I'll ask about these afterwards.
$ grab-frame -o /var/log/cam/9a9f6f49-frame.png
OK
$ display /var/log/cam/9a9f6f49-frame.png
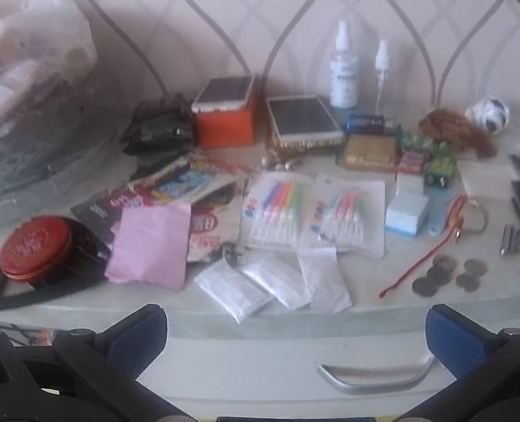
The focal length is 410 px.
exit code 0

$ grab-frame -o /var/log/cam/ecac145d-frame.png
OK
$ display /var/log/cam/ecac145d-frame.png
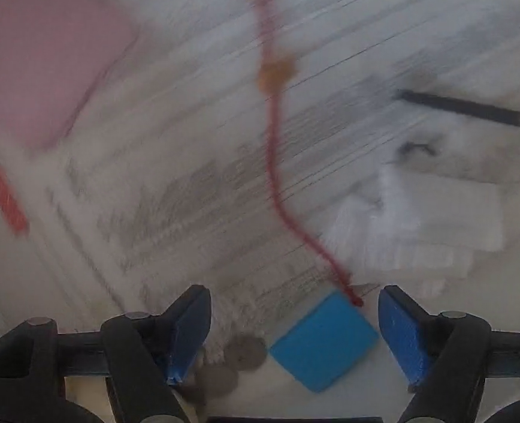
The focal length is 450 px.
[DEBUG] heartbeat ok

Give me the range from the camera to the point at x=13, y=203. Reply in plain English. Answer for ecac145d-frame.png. I'd say 17 cm.
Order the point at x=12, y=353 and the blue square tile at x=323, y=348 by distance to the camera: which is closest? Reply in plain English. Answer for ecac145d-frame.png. The closer one is the point at x=12, y=353.
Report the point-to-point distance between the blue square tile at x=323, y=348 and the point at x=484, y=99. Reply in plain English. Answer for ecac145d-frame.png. That's roughly 14 cm.
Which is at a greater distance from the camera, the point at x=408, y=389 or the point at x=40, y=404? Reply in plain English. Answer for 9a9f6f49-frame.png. The point at x=408, y=389 is further.
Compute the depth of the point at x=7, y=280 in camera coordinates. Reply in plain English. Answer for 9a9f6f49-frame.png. Looks like 31 cm.
